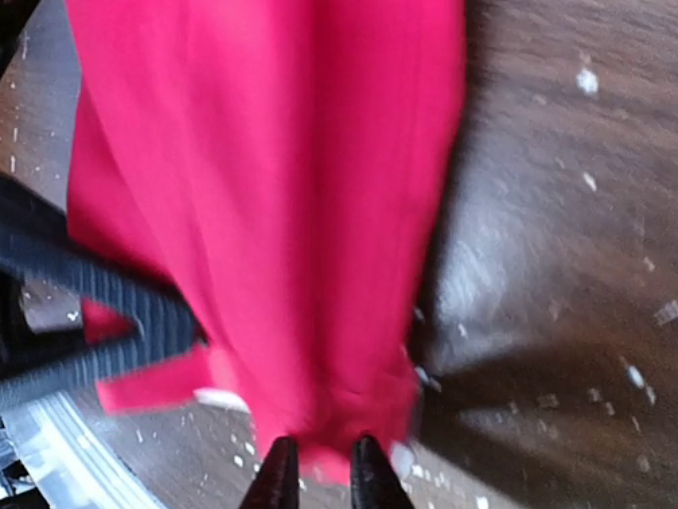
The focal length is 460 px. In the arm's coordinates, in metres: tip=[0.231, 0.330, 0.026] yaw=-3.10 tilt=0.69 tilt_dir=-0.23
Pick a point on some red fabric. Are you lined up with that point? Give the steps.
Red fabric: at (268, 35)
Going straight down, the gripper lands at: (325, 456)
Error right in the picture ~ -0.003 m
Error up in the picture ~ 0.086 m
Picture right, in the arm's axes = (cos(yaw), sin(yaw)) = (cos(-3.10), sin(-3.10)) = (-0.999, -0.042)
Picture up, in the arm's axes = (-sin(yaw), cos(yaw)) = (0.042, -0.999)
Move = error right * picture right + error up * picture up = -0.003 * (-0.999, -0.042) + 0.086 * (0.042, -0.999) = (0.007, -0.086) m
Goal = tip + move = (0.231, 0.330) + (0.007, -0.086) = (0.238, 0.244) m
Distance to move = sqrt(0.007**2 + (-0.086)**2) = 0.086 m
Lined up (within 0.02 m)? 0.086 >= 0.02, so no
